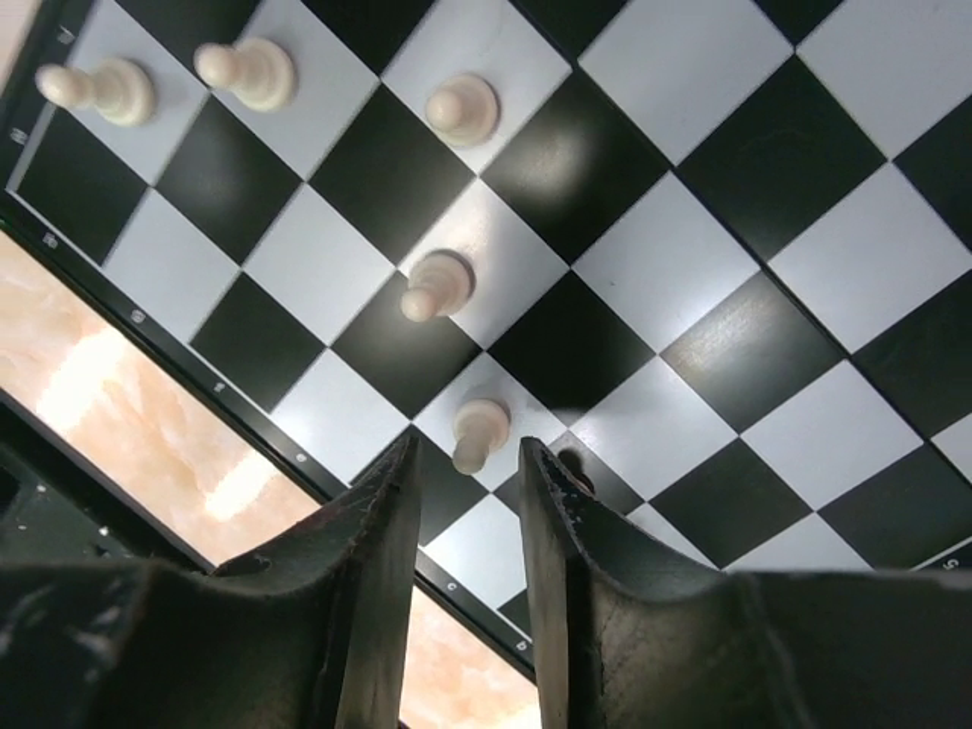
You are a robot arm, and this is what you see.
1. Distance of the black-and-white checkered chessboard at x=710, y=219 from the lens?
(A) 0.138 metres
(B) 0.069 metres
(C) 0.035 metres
(A)
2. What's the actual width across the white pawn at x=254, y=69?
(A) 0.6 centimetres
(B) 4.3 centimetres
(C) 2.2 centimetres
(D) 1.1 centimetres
(C)
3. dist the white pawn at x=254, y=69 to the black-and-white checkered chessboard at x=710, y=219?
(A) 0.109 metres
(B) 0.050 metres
(A)
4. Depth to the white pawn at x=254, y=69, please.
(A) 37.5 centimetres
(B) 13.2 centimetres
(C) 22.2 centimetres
(B)
